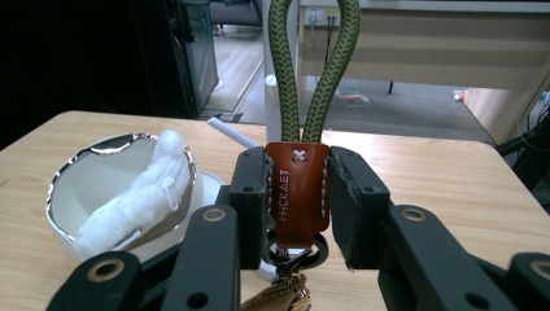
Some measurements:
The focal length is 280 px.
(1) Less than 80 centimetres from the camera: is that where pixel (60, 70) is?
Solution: no
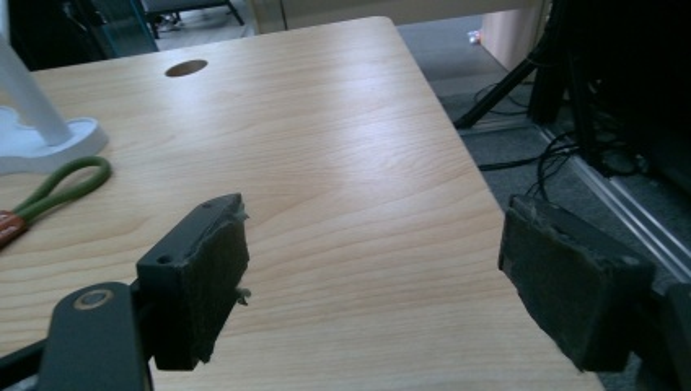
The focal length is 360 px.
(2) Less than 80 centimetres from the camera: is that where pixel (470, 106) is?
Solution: no
